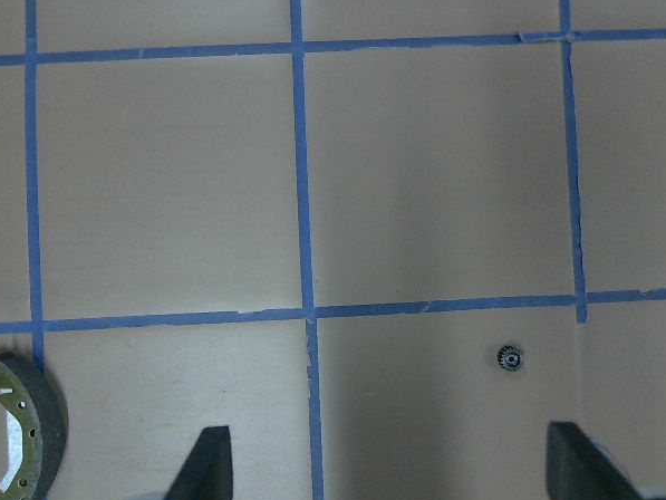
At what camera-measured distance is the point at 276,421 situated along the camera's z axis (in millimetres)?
458

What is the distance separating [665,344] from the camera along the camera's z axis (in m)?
0.46

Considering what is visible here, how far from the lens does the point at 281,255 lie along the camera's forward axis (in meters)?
0.46

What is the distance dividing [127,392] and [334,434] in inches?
7.32

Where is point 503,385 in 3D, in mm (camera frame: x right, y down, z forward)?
(152, 121, 457)

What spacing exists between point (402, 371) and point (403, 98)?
24.5 cm

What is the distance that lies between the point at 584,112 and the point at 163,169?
38.4 centimetres

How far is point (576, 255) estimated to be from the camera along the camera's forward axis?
460 mm

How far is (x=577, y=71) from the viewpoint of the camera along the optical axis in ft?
1.53

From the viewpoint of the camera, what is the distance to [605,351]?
45.7 cm

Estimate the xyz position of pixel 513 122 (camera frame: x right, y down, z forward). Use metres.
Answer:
(0.164, -0.116, 0.466)

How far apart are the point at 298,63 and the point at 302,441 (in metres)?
0.34

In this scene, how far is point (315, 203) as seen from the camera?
1.527ft

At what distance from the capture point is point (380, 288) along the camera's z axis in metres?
0.46

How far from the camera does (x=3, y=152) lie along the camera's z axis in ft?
1.54

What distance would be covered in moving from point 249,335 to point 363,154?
7.53 inches

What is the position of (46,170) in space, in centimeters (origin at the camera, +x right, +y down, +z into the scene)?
(-25.7, -7.2, 46.9)

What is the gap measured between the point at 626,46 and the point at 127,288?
1.650 feet
